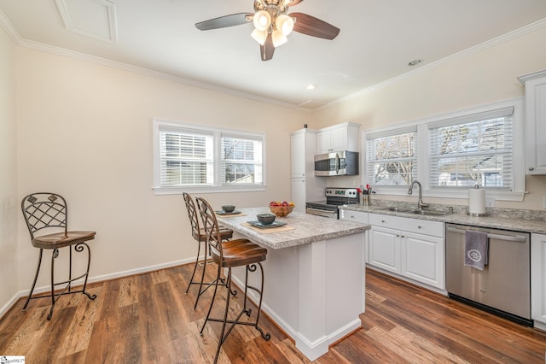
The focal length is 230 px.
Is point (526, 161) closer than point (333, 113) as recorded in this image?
Yes

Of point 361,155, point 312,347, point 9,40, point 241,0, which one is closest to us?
point 312,347

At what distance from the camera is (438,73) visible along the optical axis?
3.02 m

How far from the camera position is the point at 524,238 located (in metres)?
1.96

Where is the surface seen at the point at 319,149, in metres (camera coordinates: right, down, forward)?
(0.93, -0.66, 4.51)

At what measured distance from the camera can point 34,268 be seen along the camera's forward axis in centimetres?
258

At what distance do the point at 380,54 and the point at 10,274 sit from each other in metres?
4.83

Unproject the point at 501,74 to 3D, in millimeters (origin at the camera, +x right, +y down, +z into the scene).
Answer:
(2561, -1202, 2535)

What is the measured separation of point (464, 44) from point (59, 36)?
14.9 feet

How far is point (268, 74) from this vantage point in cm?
339

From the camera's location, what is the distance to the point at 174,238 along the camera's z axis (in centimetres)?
345

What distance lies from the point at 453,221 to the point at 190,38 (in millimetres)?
3439

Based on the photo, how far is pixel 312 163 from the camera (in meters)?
4.50

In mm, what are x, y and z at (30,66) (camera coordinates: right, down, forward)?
(-2764, -1316, 2572)

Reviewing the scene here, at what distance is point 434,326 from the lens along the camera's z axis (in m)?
1.98

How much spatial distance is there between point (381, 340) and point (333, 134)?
3.19 meters

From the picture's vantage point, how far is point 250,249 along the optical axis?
6.00 feet

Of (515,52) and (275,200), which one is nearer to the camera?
(515,52)

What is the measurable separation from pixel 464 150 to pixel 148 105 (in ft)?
14.1

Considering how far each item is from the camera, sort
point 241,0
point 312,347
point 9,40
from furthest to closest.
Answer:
point 9,40 → point 241,0 → point 312,347

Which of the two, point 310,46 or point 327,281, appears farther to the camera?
point 310,46

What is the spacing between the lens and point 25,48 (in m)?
2.54

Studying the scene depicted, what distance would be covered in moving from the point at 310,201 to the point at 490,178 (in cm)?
258
